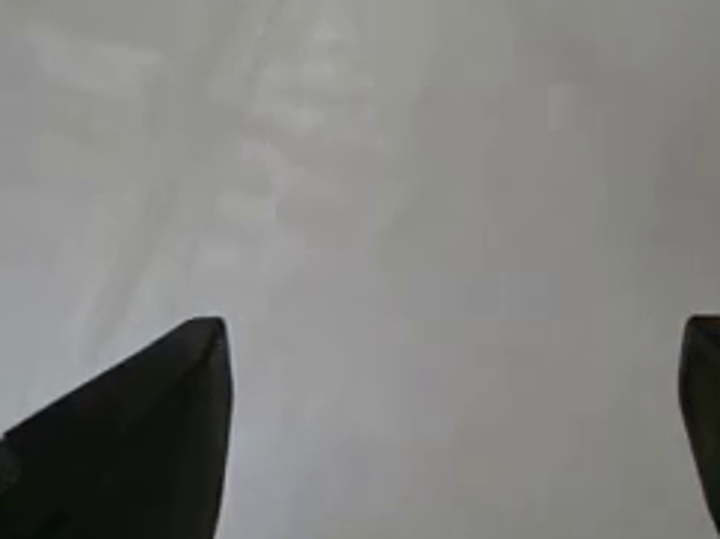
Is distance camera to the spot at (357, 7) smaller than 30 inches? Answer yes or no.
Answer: Yes.
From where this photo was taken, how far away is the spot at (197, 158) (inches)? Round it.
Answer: 16
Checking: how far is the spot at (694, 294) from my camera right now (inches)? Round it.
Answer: 16
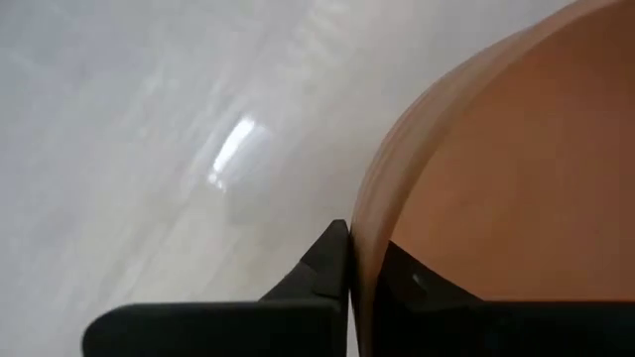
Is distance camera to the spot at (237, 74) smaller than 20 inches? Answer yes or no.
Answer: Yes.
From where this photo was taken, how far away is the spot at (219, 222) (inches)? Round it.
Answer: 10
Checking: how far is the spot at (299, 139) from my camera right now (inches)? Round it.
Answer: 10
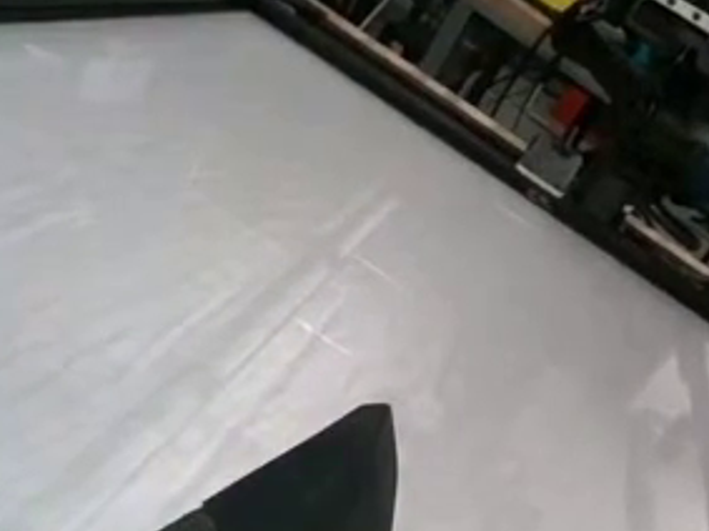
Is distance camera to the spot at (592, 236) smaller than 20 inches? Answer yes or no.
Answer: No.
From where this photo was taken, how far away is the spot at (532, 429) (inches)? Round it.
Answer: 17
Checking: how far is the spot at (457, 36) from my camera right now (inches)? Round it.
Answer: 99
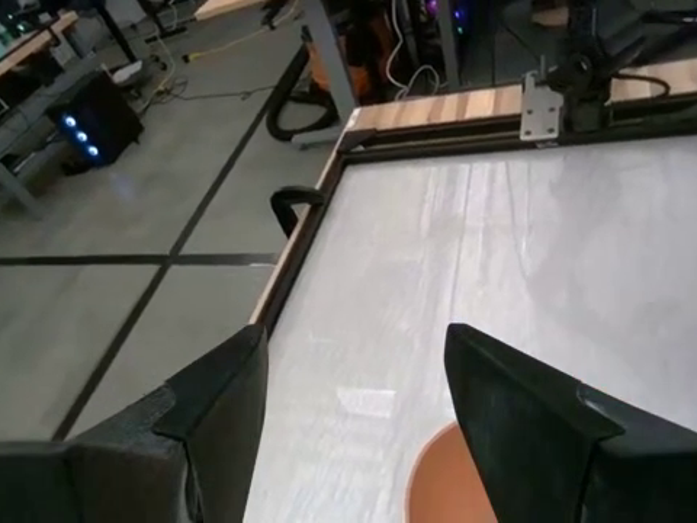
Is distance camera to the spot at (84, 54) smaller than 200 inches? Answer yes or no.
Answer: Yes.
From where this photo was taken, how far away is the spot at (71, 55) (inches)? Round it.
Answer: 137
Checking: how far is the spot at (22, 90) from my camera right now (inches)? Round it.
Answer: 125
